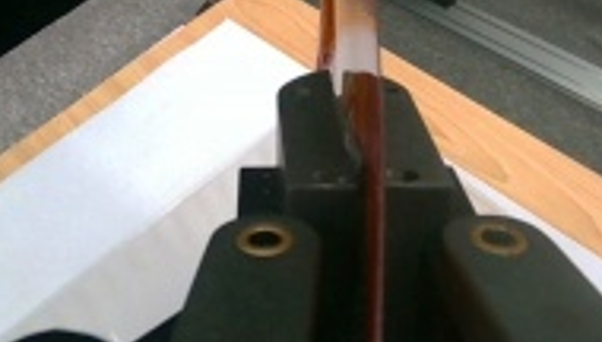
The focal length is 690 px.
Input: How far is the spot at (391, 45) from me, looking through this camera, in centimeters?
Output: 141.2
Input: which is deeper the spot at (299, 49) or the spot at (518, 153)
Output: spot at (299, 49)
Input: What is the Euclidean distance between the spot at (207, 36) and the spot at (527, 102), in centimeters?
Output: 89.5
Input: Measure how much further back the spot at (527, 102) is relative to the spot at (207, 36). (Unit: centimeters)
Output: 74.4
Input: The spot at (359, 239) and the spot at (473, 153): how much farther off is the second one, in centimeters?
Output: 39.1
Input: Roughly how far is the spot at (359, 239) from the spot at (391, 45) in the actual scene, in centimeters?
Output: 136.8
